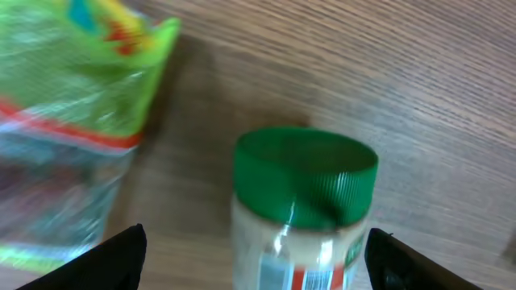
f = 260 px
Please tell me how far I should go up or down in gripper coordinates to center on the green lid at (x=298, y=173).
Go 2.0 centimeters up.
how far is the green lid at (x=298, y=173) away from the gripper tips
2.9 centimeters from the fingertips.
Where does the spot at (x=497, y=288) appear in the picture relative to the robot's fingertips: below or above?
The spot at (x=497, y=288) appears below the robot's fingertips in the picture.
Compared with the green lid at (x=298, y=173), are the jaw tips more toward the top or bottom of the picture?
The jaw tips are nearer the bottom of the picture than the green lid at (x=298, y=173).
